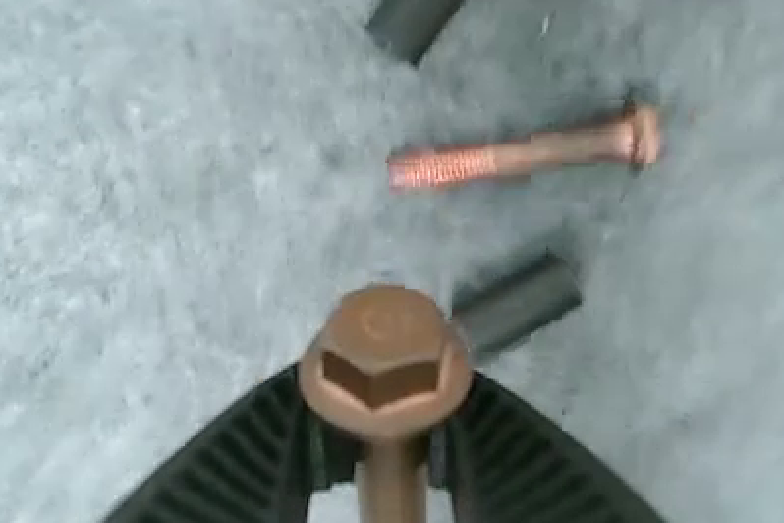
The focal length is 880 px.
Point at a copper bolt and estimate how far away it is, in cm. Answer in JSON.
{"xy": [629, 138], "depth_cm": 23.3}
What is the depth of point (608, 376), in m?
0.256
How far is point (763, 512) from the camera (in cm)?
26.1
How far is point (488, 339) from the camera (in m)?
0.237
